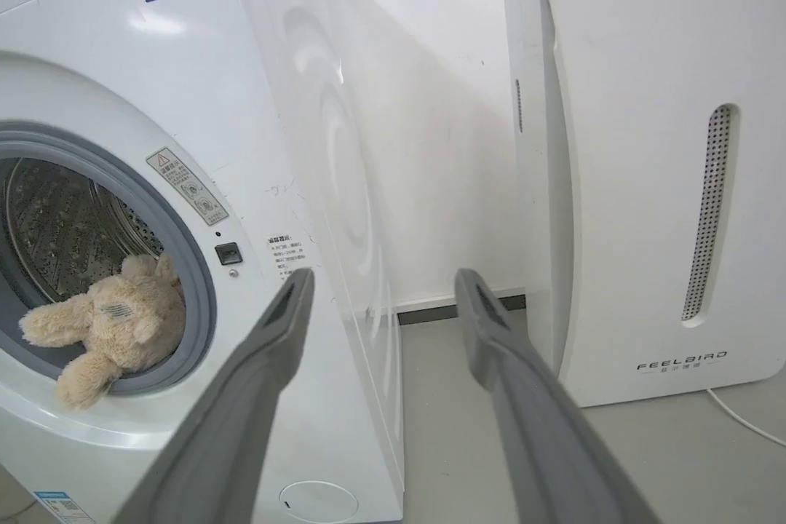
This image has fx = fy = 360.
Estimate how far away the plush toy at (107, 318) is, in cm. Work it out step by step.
Actual size ~ 12.8 cm
Endpoints: (90, 286), (137, 370)
Apparent size = sqrt((137 - 90)**2 + (370 - 286)**2) = 96 px
Distance = focal length * actual size / apparent size = 360 * 12.8 / 96 = 48.0 cm
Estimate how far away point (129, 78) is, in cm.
28.0
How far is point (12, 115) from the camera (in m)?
0.317
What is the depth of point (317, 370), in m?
0.397
